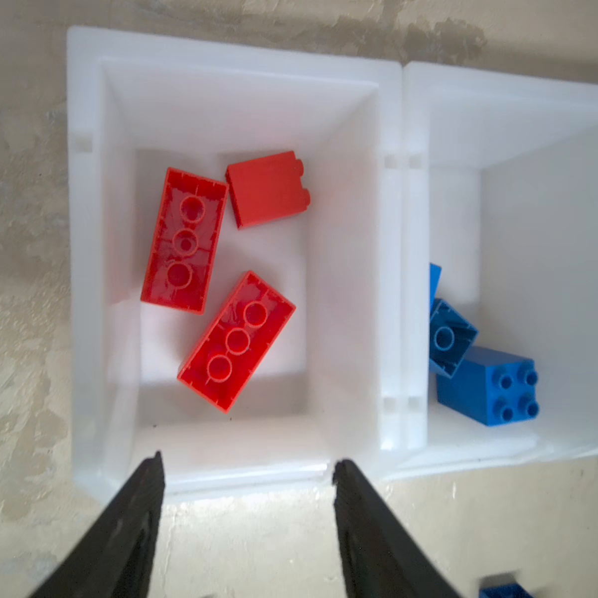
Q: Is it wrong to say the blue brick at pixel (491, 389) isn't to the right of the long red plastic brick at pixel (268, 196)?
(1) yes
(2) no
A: (1) yes
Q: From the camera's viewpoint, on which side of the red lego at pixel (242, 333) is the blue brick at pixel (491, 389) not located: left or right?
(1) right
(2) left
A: (2) left
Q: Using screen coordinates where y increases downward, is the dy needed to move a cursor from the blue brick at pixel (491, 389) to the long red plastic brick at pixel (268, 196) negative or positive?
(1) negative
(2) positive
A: (1) negative
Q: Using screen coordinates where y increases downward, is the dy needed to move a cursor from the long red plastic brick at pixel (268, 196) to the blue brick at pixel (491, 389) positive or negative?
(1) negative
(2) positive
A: (2) positive
